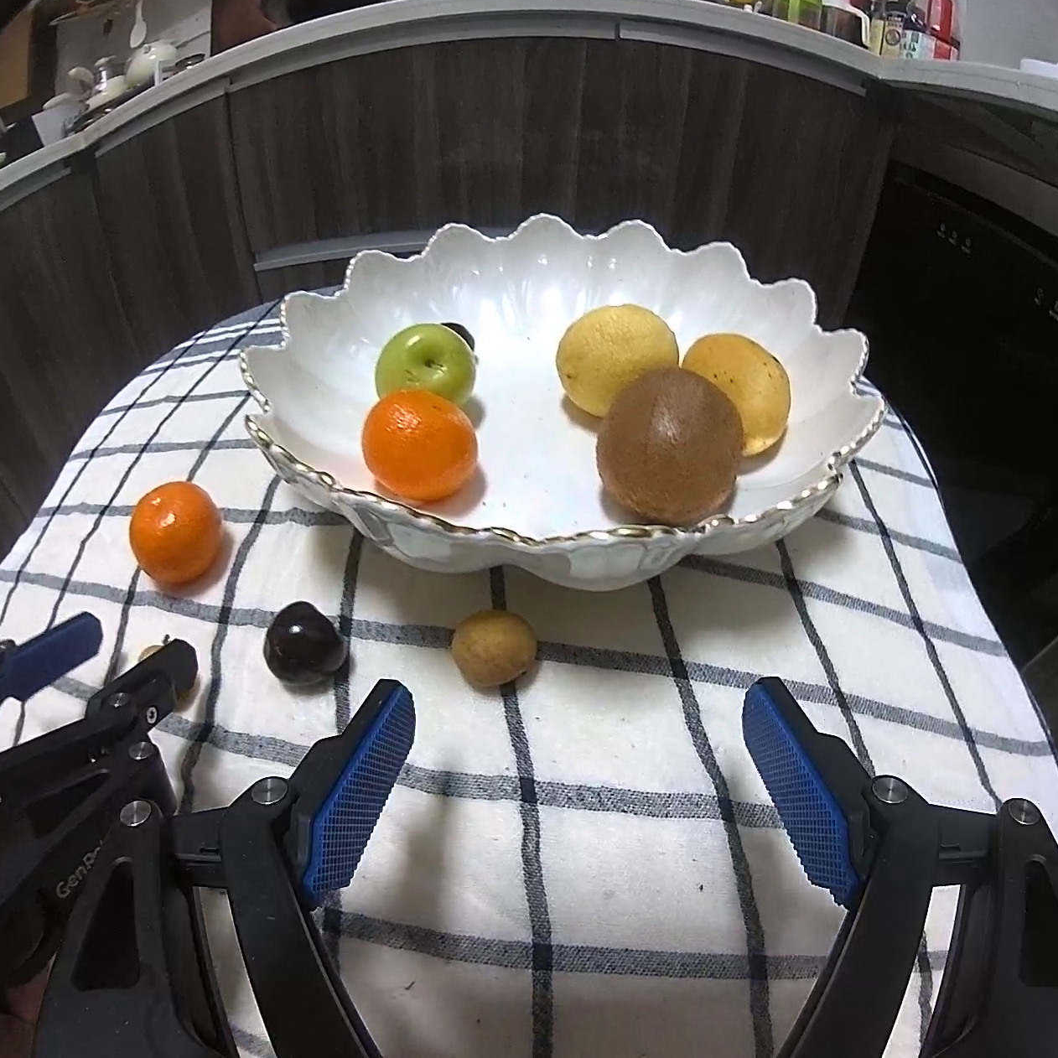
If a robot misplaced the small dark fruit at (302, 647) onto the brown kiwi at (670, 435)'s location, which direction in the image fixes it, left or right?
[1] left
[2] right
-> 1
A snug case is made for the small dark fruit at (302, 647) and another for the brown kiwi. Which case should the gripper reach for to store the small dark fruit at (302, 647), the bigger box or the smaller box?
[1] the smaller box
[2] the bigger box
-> 1
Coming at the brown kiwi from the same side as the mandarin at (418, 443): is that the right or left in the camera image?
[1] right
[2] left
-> 2
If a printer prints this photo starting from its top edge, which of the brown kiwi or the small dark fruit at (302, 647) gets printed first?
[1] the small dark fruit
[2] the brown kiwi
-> 2
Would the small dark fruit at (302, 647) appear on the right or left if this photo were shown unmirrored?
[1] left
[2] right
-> 1
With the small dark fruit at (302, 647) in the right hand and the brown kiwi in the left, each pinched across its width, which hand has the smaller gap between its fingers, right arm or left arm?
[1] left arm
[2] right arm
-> 2
